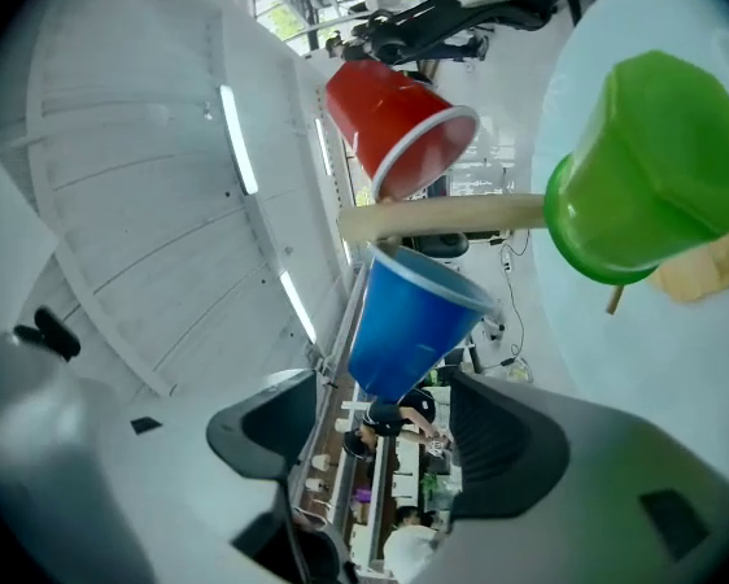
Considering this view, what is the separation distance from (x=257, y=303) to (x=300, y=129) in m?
3.440

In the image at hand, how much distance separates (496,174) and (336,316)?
4.666 meters

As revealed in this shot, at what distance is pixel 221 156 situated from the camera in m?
1.706

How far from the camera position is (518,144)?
3.938ft

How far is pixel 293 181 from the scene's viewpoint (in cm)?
323.2

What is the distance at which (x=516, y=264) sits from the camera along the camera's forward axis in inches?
64.72

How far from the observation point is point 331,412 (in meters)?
3.351

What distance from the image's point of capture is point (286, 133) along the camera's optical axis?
9.219 feet

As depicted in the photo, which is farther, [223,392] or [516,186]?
[223,392]

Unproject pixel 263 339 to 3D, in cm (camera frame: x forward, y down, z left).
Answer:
(259.1, 67.2, 140.2)

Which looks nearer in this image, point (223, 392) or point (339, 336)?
point (223, 392)

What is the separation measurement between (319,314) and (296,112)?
426.9 centimetres

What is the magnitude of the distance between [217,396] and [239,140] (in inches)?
105.44

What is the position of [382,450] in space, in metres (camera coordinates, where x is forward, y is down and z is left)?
(2.115, 1.998, -0.187)

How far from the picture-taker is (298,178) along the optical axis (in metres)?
3.386

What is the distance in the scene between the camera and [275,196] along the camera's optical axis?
278.7 cm

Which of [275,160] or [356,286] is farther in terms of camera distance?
[356,286]

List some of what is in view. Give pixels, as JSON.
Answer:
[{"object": "blue cup", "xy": [414, 316]}, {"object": "wooden mug tree", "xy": [448, 217]}, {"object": "red cup", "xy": [394, 122]}]
